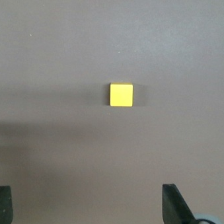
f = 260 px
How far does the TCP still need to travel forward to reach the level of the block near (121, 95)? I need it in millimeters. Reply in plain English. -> The fingertips would come level with the block near (121, 95) after a forward move of 417 mm.
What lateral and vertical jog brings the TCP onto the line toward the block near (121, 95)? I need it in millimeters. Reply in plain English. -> The end effector points straight at the block near (121, 95) after shifting 55 mm right and 13 mm up.
